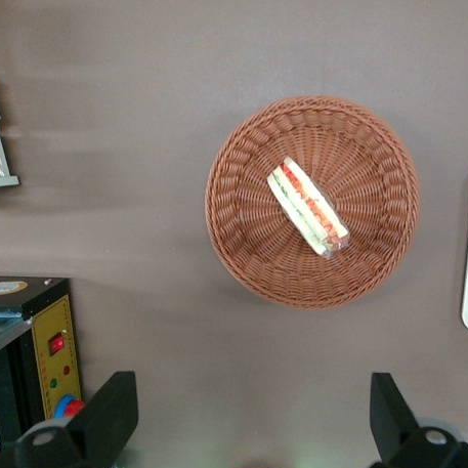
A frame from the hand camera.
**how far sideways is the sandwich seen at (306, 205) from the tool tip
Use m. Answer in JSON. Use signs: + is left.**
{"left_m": -0.039}

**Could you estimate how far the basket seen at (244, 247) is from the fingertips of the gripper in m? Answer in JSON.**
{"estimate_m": 0.438}

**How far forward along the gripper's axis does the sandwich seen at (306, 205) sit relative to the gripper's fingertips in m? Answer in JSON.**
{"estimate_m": 0.340}

